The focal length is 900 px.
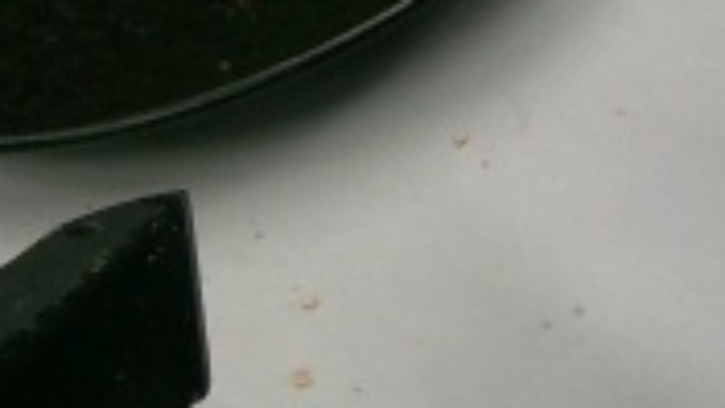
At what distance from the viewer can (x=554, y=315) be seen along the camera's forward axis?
14.0cm

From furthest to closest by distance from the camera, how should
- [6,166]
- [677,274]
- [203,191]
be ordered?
[6,166] → [203,191] → [677,274]

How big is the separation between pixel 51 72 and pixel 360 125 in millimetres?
59

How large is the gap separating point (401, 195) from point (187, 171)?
4.5cm

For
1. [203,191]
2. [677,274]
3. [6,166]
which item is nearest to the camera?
[677,274]

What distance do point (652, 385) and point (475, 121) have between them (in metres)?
0.06

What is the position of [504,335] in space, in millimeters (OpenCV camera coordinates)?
(23, 21, 141)

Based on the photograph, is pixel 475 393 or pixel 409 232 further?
pixel 409 232

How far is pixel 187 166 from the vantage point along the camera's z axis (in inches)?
7.20

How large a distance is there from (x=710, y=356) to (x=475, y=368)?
3.6 cm

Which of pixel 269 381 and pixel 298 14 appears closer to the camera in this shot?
pixel 269 381

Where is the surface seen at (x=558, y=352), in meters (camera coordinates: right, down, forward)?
(0.030, 0.023, 0.136)

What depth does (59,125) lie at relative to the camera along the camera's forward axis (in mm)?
164

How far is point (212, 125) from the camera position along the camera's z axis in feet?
0.61

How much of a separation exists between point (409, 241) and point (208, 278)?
0.04 meters

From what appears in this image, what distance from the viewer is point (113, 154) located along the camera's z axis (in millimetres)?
191

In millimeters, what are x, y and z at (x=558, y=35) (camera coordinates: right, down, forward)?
(39, -33, 173)

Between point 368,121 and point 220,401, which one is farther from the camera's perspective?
point 368,121

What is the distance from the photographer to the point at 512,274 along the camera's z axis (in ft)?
0.48

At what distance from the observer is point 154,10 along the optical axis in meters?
0.19

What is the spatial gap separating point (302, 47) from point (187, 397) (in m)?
0.08

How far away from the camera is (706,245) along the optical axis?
13.7 cm

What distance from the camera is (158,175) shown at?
0.18 meters
